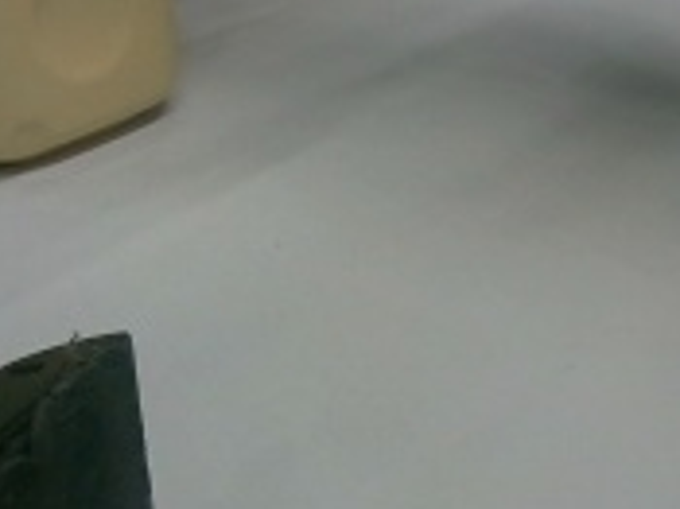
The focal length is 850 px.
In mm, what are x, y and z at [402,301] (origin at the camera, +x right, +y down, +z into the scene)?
(18, 13, 233)

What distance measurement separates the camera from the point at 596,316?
230 millimetres

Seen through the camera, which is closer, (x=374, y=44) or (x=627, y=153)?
(x=627, y=153)

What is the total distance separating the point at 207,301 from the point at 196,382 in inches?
1.16

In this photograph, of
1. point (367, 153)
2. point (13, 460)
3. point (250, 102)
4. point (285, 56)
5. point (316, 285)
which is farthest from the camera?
point (285, 56)

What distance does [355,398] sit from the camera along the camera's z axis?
20.5 cm

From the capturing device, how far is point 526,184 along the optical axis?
11.14 inches

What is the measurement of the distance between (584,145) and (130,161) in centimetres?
15.6

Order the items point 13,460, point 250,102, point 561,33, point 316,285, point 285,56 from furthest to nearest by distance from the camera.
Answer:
1. point 561,33
2. point 285,56
3. point 250,102
4. point 316,285
5. point 13,460

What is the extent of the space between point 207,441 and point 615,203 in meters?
0.158

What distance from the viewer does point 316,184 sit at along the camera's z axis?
27.8cm

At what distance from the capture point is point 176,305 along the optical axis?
0.230m

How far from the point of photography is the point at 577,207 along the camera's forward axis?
0.273m

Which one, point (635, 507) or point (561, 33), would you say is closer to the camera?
point (635, 507)

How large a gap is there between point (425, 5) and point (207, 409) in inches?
10.12

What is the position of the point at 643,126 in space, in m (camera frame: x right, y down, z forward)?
(0.118, -0.050, 0.320)

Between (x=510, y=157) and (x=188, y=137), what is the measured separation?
109 mm

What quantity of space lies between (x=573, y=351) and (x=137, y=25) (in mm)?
166

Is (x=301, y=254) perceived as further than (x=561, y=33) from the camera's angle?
No

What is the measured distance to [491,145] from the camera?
30.2 centimetres

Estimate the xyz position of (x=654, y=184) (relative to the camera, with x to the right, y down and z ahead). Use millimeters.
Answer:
(110, -25, 286)

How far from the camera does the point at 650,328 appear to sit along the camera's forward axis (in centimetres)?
22.6

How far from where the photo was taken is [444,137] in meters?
0.304
